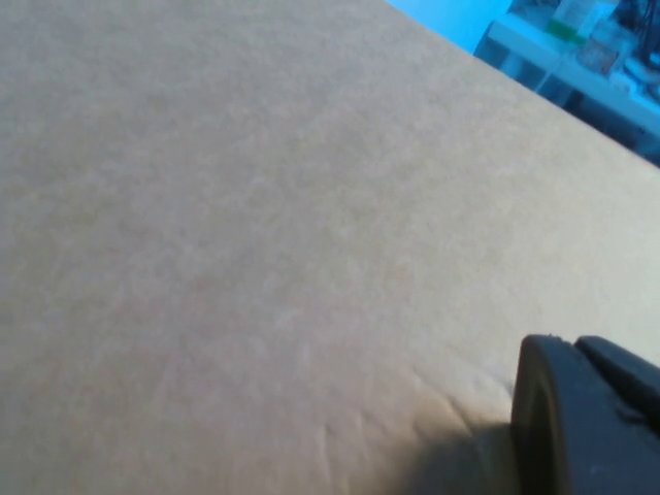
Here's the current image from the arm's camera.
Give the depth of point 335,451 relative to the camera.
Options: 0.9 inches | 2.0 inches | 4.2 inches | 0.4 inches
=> 4.2 inches
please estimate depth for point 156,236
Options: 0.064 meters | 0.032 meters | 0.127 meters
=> 0.127 meters
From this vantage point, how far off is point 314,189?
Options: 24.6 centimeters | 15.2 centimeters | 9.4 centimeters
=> 15.2 centimeters
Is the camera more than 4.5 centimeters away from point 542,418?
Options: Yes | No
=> Yes
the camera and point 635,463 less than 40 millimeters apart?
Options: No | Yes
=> No
